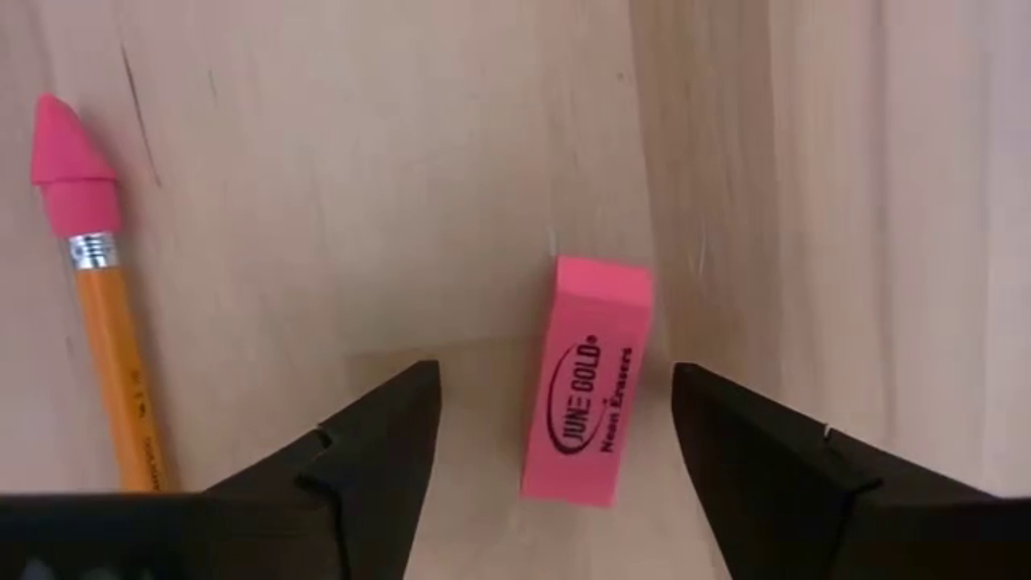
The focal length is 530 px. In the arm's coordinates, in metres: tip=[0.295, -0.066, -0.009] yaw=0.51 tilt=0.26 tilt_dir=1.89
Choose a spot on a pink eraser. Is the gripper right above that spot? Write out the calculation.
Pink eraser: pixel (588, 382)
Spot straight below the gripper: (562, 381)
Offset right in the image ≈ 0.003 m
Offset up in the image ≈ 0.003 m
Image right, in the arm's axes = (cos(yaw), sin(yaw)) = (cos(0.51), sin(0.51)) = (0.873, 0.488)
Image up, in the arm's axes = (-sin(yaw), cos(yaw)) = (-0.488, 0.873)
Move = offset right * image right + offset up * image up = 0.003 * (0.873, 0.488) + 0.003 * (-0.488, 0.873) = (0.001, 0.004) m
New position = tip + move = (0.295, -0.066) + (0.001, 0.004) = (0.296, -0.062) m
Distance to move = sqrt(0.001^2 + 0.004^2) = 0.004 m
Lined up (within 0.02 m)? 0.004 < 0.02, so yes
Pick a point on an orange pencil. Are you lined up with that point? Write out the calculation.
Orange pencil: pixel (102, 324)
Spot straight below the gripper: (562, 381)
Offset right in the image ≈ -0.086 m
Offset up in the image ≈ 0.014 m
Image right, in the arm's axes = (cos(yaw), sin(yaw)) = (cos(0.51), sin(0.51)) = (0.873, 0.488)
Image up, in the arm's axes = (-sin(yaw), cos(yaw)) = (-0.488, 0.873)
Move = offset right * image right + offset up * image up = -0.086 * (0.873, 0.488) + 0.014 * (-0.488, 0.873) = (-0.082, -0.030) m
New position = tip + move = (0.295, -0.066) + (-0.082, -0.030) = (0.213, -0.096) m
Distance to move = sqrt((-0.082)^2 + (-0.030)^2) = 0.087 m
Lined up (within 0.02 m)? 0.087 >= 0.02, so no
